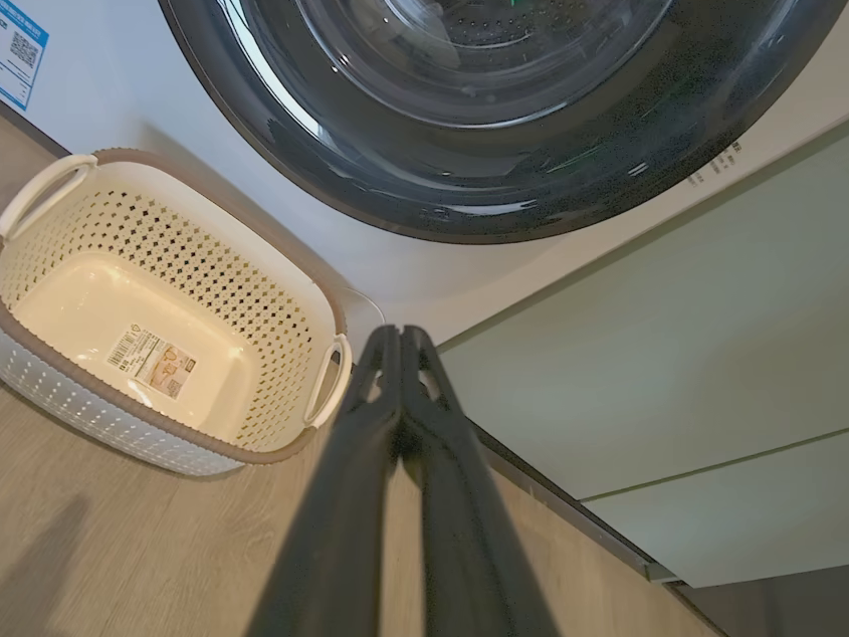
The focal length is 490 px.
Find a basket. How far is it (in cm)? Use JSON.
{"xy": [165, 331], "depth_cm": 54.7}
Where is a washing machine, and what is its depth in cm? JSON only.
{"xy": [468, 92], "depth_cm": 42.3}
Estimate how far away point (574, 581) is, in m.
0.852
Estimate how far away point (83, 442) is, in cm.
44.6
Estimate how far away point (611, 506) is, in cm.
81.8
